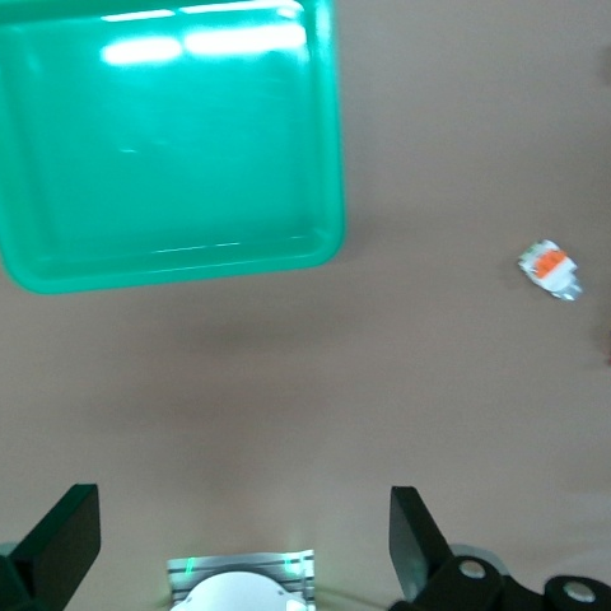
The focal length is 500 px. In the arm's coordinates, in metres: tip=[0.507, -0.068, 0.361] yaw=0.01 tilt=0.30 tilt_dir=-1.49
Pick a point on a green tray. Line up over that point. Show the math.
Green tray: pixel (153, 140)
Going straight down, the gripper lands at: (258, 236)
Error right in the image ~ -0.097 m
Error up in the image ~ 0.095 m
Image right, in the arm's axes = (cos(yaw), sin(yaw)) = (cos(0.01), sin(0.01)) = (1.000, 0.010)
Image up, in the arm's axes = (-sin(yaw), cos(yaw)) = (-0.010, 1.000)
Move = error right * image right + error up * image up = -0.097 * (1.000, 0.010) + 0.095 * (-0.010, 1.000) = (-0.098, 0.094) m
New position = tip + move = (0.507, -0.068) + (-0.098, 0.094) = (0.409, 0.026) m
Distance to move = sqrt((-0.098)**2 + 0.094**2) = 0.136 m
Lined up before moving (within 0.02 m)? 0.136 >= 0.02, so no
